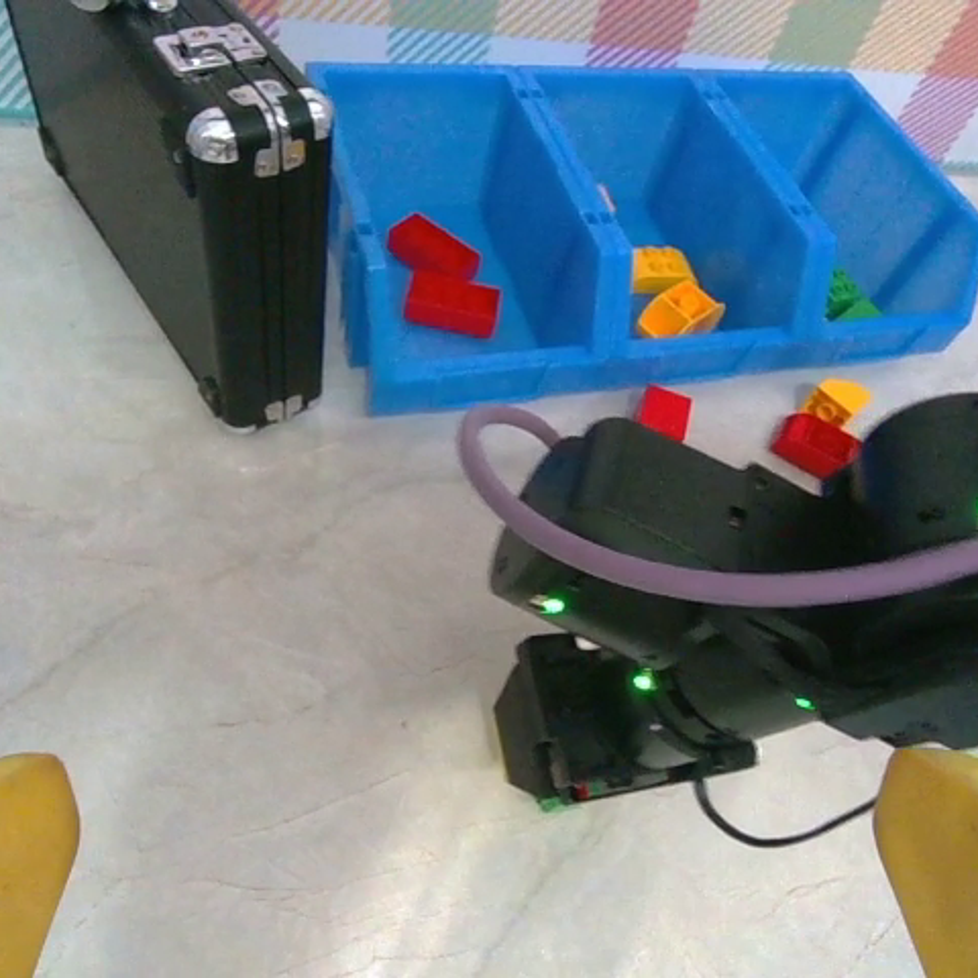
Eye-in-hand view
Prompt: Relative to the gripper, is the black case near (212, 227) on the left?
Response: Yes.

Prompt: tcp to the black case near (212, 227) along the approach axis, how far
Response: 30.1 cm more.

